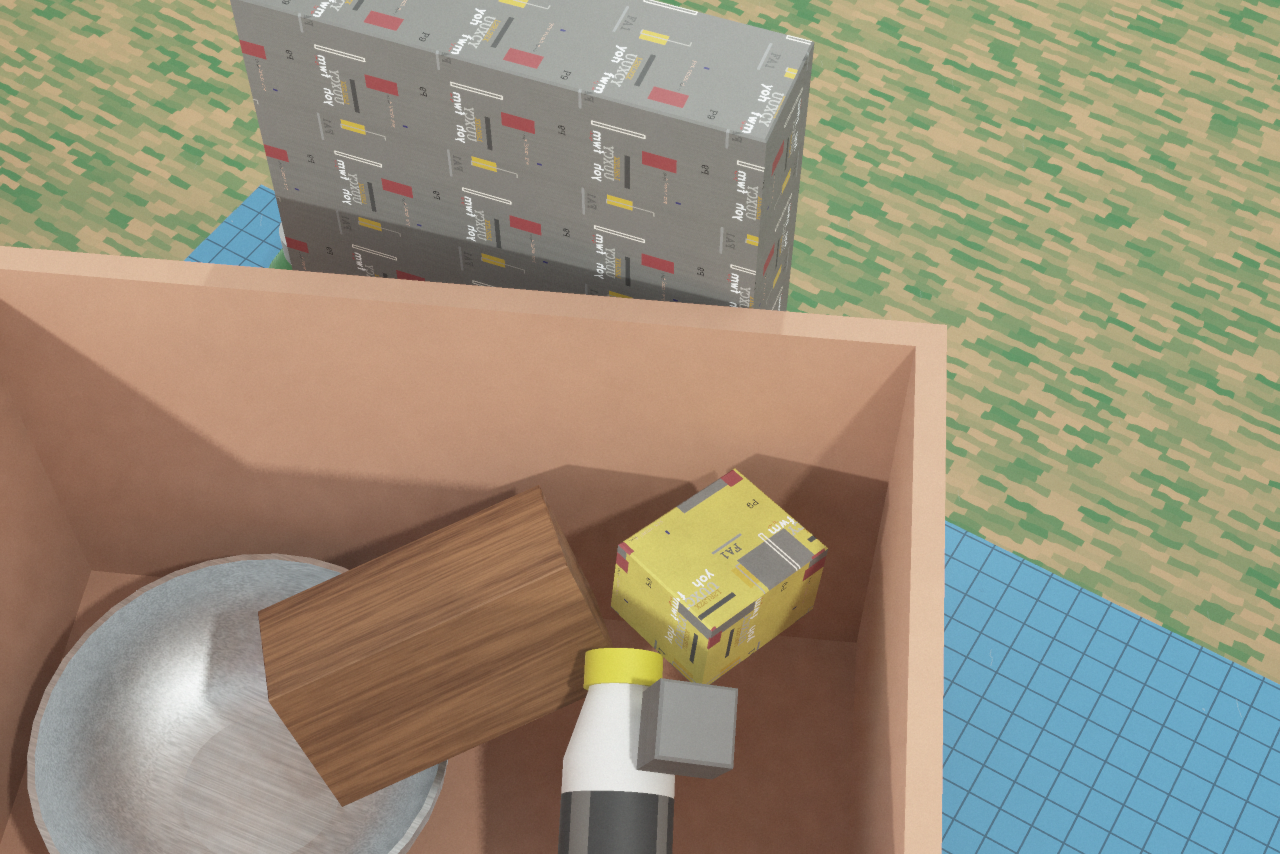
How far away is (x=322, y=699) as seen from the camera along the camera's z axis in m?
0.685

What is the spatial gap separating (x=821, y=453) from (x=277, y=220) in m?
0.401

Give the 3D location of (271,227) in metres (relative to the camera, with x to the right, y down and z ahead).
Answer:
(-0.199, -0.108, 0.983)

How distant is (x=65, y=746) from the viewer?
76.0 centimetres

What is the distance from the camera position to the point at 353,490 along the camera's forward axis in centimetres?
77.1

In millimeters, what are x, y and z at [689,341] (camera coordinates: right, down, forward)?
(18, -31, 666)

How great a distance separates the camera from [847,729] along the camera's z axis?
80.4 centimetres

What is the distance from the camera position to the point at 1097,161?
1858 millimetres

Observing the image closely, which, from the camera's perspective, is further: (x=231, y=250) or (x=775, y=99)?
(x=231, y=250)

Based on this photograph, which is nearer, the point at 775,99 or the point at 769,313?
the point at 775,99

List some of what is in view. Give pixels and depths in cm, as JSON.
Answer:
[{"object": "box", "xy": [717, 577], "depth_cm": 67.1}]

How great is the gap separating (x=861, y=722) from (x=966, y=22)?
1374 mm

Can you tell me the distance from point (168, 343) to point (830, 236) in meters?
1.168

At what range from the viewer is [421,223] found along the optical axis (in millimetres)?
699

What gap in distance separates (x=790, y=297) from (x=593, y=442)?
104.8cm

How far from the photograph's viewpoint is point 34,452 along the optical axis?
30.37 inches

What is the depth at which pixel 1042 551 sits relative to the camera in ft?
5.190

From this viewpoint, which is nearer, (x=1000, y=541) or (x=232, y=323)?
(x=232, y=323)
